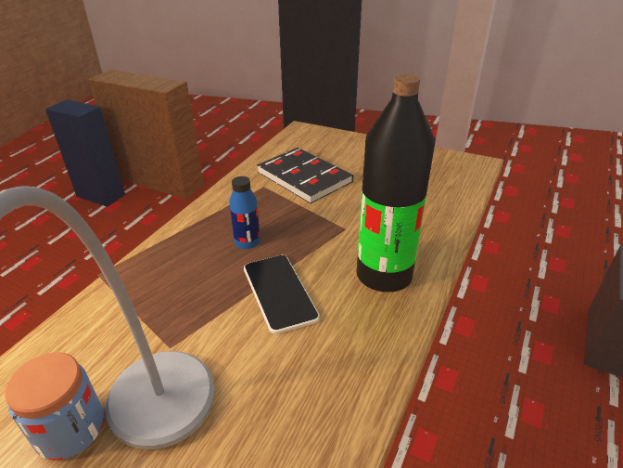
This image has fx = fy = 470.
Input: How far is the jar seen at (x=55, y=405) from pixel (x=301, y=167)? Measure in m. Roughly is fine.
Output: Approximately 0.67 metres
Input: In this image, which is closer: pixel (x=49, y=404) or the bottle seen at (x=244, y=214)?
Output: Pixel (x=49, y=404)
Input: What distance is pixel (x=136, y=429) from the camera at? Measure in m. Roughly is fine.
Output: Approximately 0.52 metres
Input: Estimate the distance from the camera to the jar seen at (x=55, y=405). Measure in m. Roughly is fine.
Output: Approximately 0.46 metres
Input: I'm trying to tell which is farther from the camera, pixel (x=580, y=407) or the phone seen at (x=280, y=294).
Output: Pixel (x=580, y=407)
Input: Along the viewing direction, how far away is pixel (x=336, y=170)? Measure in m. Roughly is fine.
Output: Approximately 0.99 metres
